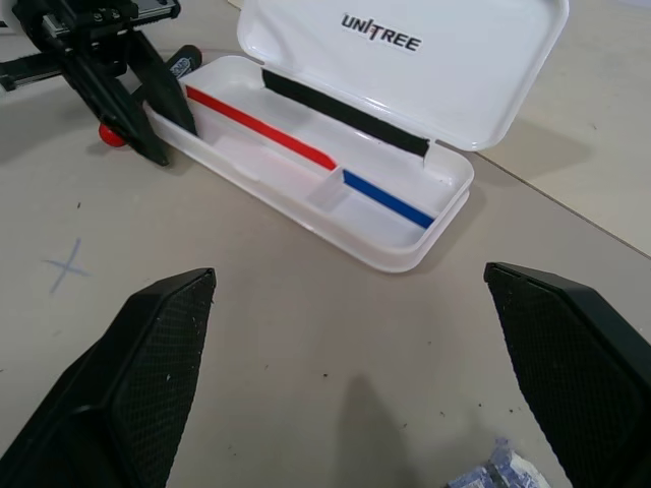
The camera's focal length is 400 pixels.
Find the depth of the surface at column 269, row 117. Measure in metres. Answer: 0.286
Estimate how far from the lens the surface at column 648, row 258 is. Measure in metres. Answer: 0.215
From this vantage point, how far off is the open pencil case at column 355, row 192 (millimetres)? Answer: 239
